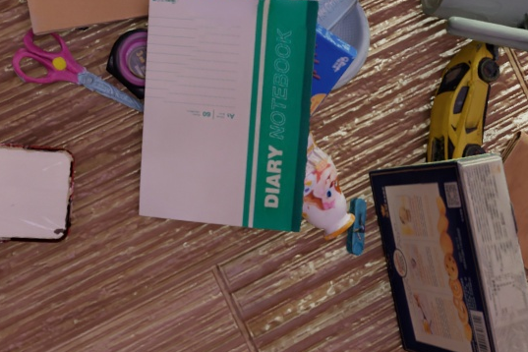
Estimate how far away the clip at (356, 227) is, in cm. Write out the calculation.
Endpoints: (358, 197), (354, 255)
Actual size ≈ 5.6 cm
Size in pixels = sqrt((358 - 354)^2 + (255 - 197)^2) = 58 px
Focal length ≈ 900 px
Depth = focal length * actual size / size in pixels = 900 * 5.6 / 58 = 86.9 cm
